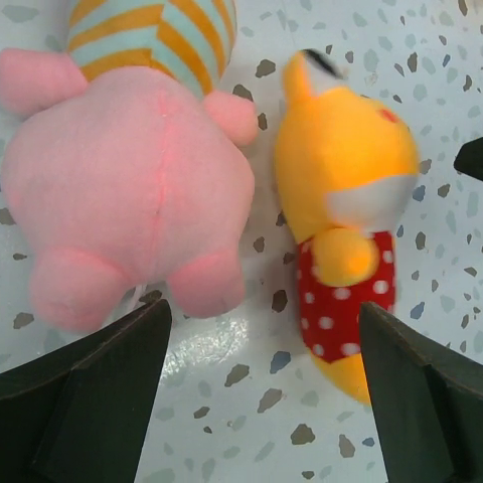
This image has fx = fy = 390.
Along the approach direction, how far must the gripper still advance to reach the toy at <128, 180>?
About 4.2 cm.

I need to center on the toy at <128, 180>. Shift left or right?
Left.

